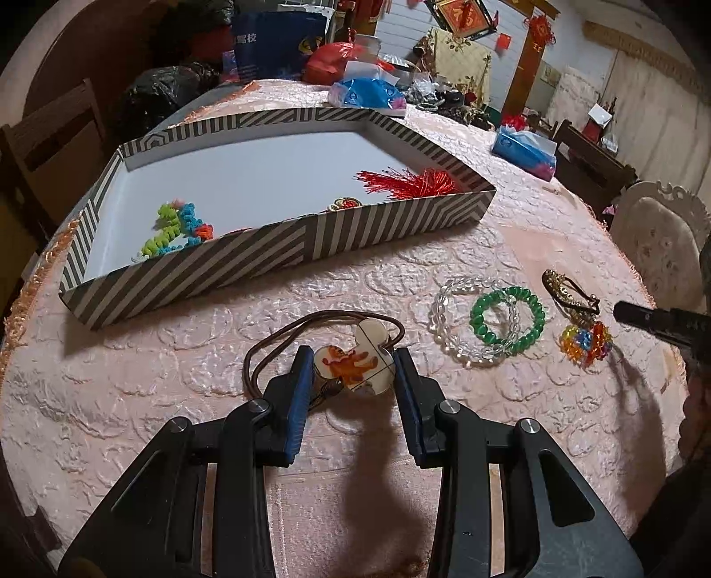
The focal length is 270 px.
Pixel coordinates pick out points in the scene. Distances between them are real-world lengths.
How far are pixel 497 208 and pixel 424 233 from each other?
130mm

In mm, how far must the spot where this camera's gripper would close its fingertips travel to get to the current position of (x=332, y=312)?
29

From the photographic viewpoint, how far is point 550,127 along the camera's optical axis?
221.7 cm

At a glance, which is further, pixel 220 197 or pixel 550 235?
pixel 550 235

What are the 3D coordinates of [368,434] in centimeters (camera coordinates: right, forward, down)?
(0.8, 10.9, 6.3)

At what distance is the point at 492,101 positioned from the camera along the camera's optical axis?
233.3 centimetres

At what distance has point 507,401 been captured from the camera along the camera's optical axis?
12.6cm

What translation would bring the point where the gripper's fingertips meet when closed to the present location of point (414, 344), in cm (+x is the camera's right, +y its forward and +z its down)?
(3.4, 1.1, -0.6)

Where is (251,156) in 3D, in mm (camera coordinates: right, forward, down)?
(-103, 246, -139)

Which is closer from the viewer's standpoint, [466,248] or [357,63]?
[466,248]

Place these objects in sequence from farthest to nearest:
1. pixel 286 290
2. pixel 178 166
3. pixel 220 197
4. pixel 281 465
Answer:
1. pixel 178 166
2. pixel 220 197
3. pixel 286 290
4. pixel 281 465

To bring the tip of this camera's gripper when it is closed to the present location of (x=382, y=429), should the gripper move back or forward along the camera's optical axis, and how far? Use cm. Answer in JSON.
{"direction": "back", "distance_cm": 2.0}

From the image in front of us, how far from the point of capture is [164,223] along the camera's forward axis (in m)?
0.168

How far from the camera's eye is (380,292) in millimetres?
161

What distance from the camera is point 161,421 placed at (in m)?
0.092

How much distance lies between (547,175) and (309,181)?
18.13 inches

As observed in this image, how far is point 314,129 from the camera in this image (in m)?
0.307

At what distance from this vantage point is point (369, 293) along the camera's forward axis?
0.524 feet

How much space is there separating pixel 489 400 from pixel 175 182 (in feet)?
0.979

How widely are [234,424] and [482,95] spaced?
11.138 feet

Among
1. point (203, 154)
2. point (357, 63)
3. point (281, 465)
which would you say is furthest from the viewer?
point (357, 63)

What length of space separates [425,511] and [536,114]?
12.360ft

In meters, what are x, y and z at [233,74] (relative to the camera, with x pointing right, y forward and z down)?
(-0.428, 0.692, -0.789)

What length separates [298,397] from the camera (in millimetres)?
85

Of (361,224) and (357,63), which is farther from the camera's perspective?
(357,63)

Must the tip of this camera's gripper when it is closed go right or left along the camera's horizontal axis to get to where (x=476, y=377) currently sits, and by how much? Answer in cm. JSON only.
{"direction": "right", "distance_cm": 6.9}

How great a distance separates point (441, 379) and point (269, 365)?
86 millimetres
